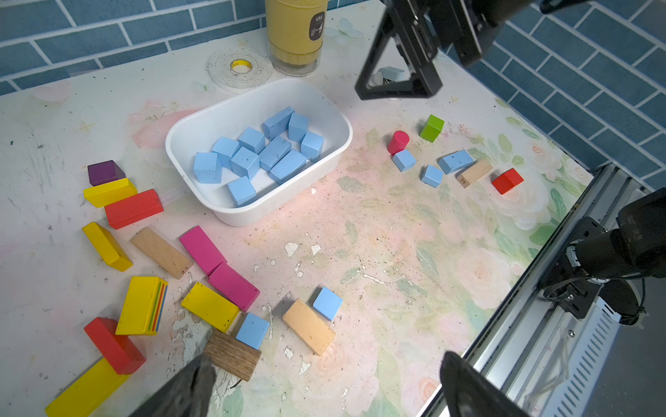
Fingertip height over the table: 21 cm.
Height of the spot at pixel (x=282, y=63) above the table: 3 cm.
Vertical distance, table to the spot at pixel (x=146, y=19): 4 cm.
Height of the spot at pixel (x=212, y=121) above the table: 6 cm.
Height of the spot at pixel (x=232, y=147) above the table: 4 cm.
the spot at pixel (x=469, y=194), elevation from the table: 0 cm.
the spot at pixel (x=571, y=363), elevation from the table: 0 cm.
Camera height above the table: 32 cm.
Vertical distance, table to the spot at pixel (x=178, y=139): 6 cm.
